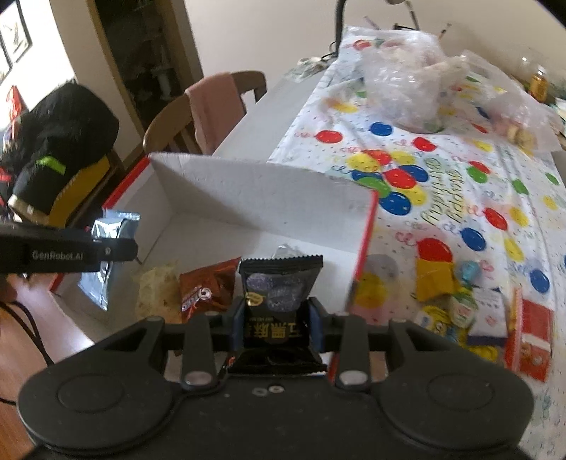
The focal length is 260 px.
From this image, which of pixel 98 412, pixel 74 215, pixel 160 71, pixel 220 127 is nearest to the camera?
pixel 98 412

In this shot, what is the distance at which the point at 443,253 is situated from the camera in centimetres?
28.6

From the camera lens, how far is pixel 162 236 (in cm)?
35.4

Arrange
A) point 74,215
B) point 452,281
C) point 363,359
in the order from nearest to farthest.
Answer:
1. point 363,359
2. point 452,281
3. point 74,215

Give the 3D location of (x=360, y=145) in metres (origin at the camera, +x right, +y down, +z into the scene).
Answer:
(0.143, -0.163, 0.417)

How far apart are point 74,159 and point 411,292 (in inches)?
68.00

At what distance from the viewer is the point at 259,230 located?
13.22 inches

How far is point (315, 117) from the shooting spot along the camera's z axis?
1.540 ft

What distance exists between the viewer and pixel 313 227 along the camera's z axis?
0.294 meters

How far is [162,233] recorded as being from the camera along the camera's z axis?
35.7 centimetres

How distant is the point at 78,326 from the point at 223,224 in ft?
0.743

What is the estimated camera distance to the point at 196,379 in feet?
0.180

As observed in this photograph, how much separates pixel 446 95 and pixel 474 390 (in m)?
0.519

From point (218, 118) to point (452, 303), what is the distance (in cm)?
71.6

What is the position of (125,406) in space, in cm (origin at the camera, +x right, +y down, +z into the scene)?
(-3.3, 3.5, 4.1)

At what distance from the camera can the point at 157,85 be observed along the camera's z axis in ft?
8.316

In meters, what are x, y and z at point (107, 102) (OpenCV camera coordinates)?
(-1.236, -1.005, 1.431)

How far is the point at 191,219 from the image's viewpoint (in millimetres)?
363

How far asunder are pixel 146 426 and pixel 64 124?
176.7 centimetres

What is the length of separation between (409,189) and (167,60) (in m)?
2.979

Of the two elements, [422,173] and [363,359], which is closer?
[363,359]

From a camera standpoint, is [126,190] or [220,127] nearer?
[126,190]

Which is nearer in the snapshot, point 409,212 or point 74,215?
point 409,212
